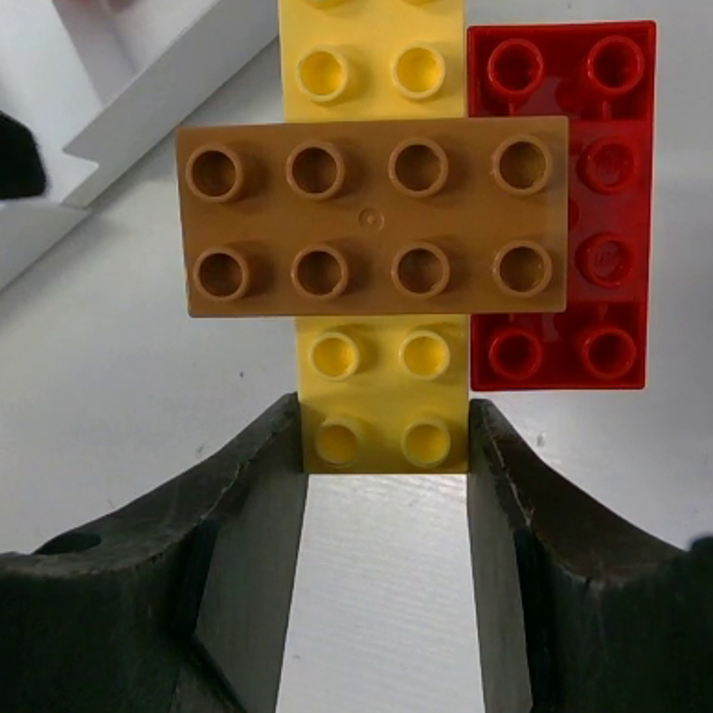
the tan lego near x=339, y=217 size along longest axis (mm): 61
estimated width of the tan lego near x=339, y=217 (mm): 30
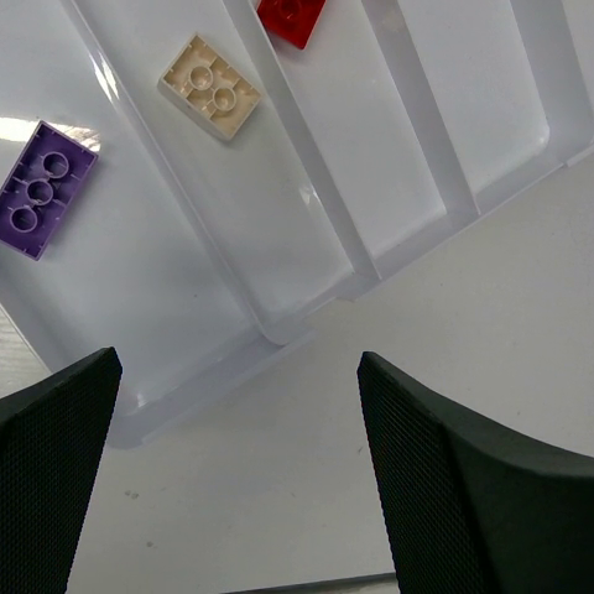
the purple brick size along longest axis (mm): 63
